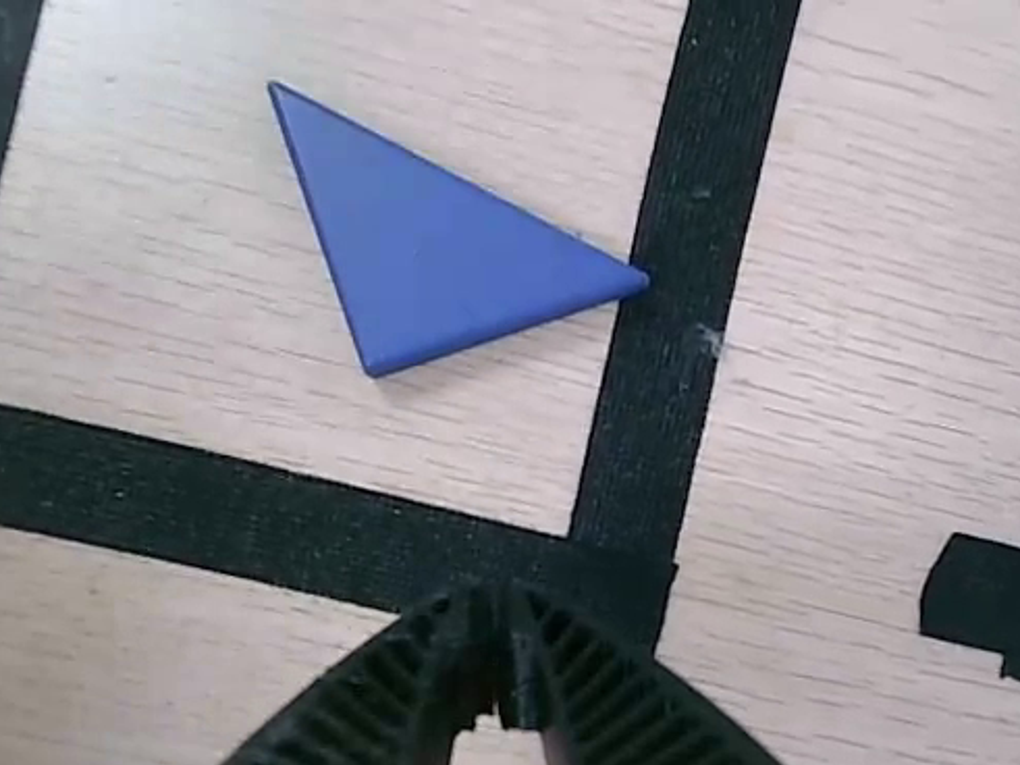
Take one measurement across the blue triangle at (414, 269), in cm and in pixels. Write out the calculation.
Real size ≈ 3.3 cm
Edges: (363, 367), (462, 177)
Size in the image = √((462 - 363)² + (367 - 177)²) = 214 px
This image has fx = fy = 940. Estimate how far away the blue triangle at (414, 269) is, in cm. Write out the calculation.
Depth = focal length · real size / size in the image = 940 · 3.3 / 214 = 14.5 cm
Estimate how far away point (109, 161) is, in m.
0.151
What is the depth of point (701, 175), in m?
0.159
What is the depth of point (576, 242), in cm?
14.9
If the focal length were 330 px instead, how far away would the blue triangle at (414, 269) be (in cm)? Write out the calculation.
Depth = focal length · real size / size in the image = 330 · 3.3 / 214 = 5.1 cm
